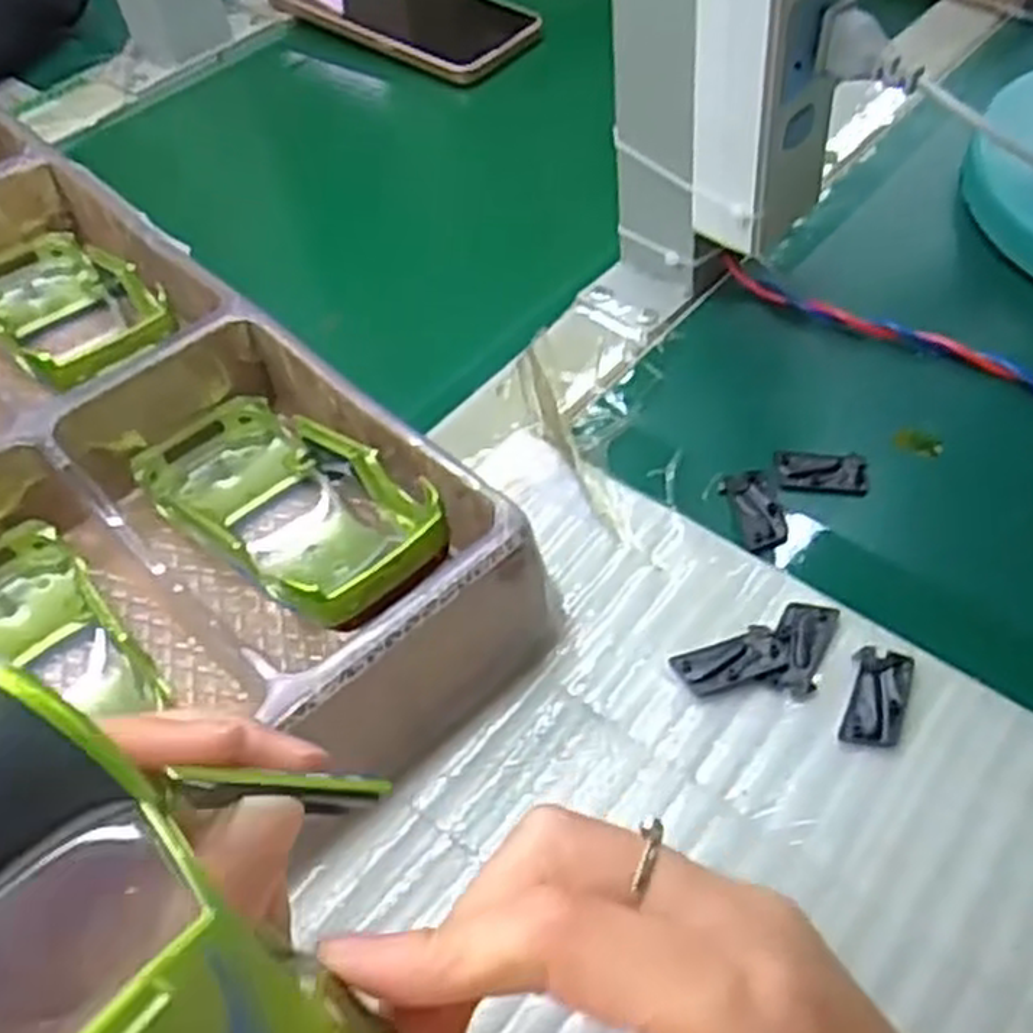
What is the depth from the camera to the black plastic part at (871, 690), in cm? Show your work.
Opposite edges: (889, 650), (869, 747)
Actual span parallel to the image plane ≈ 3.0 cm
Apparent span = √((889 − 869)² + (747 − 650)²) = 99 px
Focal length ≈ 1020 px
Distance = focal length × actual span ÷ apparent span = 1020 × 3.0 ÷ 99 = 30.9 cm
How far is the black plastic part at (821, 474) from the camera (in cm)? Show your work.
Opposite edges: (775, 471), (868, 476)
Actual span parallel to the image plane ≈ 3.4 cm
Apparent span = √((868 − 775)² + (476 − 471)²) = 93 px
Distance = focal length × actual span ÷ apparent span = 1020 × 3.4 ÷ 93 = 37.3 cm
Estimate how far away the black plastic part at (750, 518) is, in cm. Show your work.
Opposite edges: (739, 472), (770, 554)
Actual span parallel to the image plane ≈ 3.1 cm
Apparent span = √((770 − 739)² + (554 − 472)²) = 88 px
Distance = focal length × actual span ÷ apparent span = 1020 × 3.1 ÷ 88 = 35.9 cm
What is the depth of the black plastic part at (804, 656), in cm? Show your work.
Opposite edges: (827, 606), (793, 696)
Actual span parallel to the image plane ≈ 3.0 cm
Apparent span = √((827 − 793)² + (696 − 606)²) = 96 px
Distance = focal length × actual span ÷ apparent span = 1020 × 3.0 ÷ 96 = 31.9 cm
